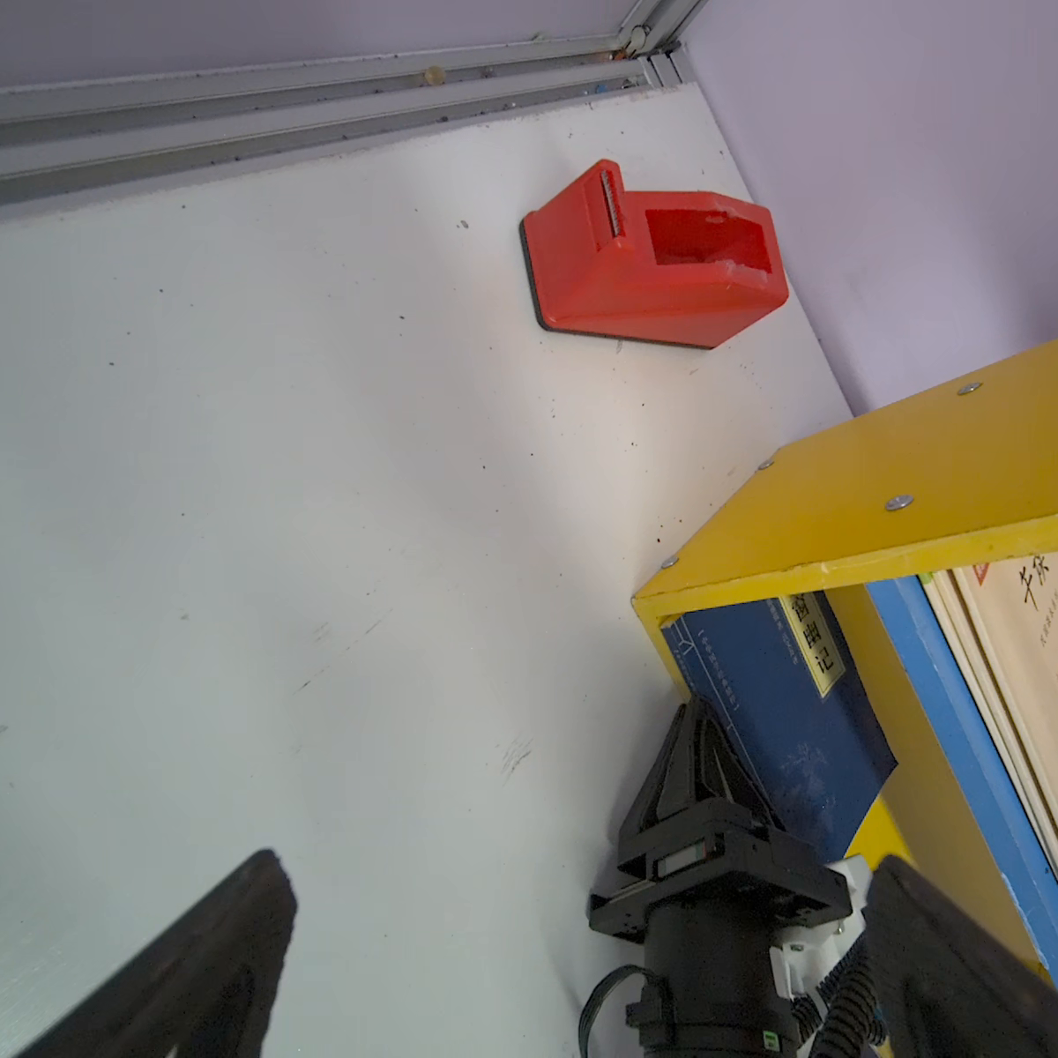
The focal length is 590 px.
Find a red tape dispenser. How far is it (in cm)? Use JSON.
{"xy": [652, 266], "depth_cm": 30.4}
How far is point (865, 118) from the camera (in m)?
0.443
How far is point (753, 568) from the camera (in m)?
0.277
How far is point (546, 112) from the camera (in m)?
0.365
